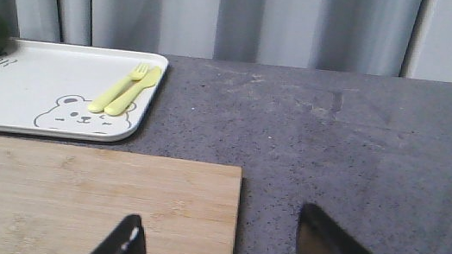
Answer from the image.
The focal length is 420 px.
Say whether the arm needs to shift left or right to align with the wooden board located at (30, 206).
Left
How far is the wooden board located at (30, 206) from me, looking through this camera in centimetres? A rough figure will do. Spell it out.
Thirty-seven centimetres
